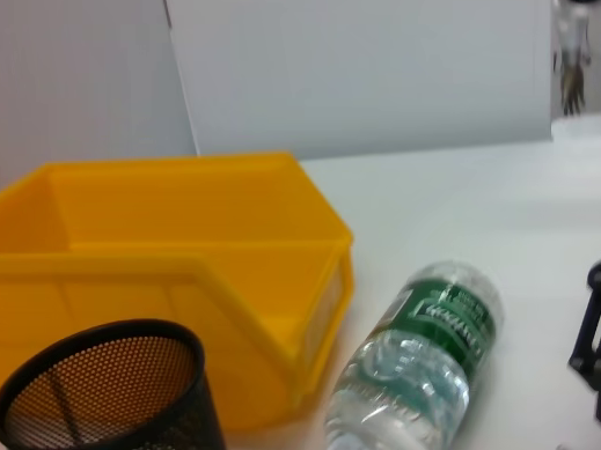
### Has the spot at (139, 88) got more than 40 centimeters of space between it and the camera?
Yes.

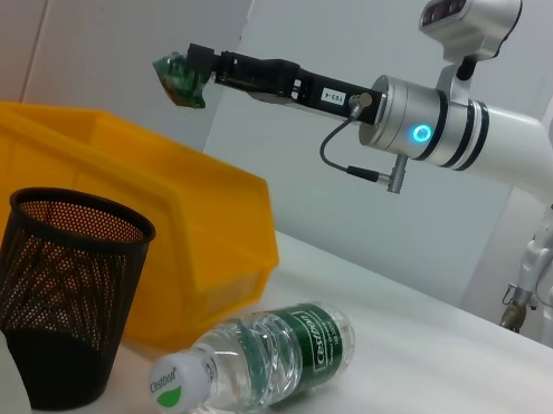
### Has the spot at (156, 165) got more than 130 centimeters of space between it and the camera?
No.

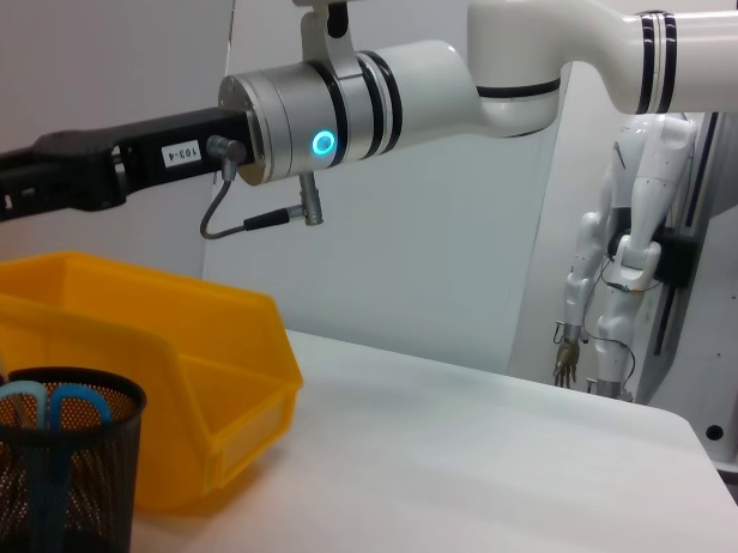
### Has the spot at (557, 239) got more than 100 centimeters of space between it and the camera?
Yes.

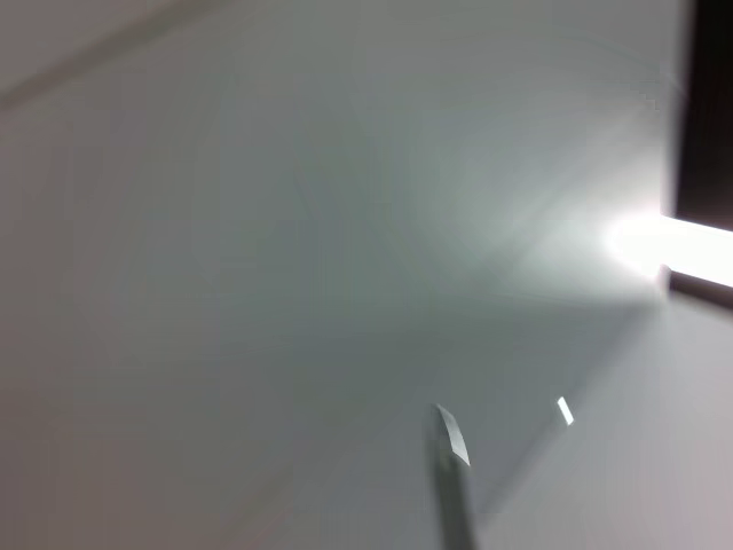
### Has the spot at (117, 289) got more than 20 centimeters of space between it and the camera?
Yes.

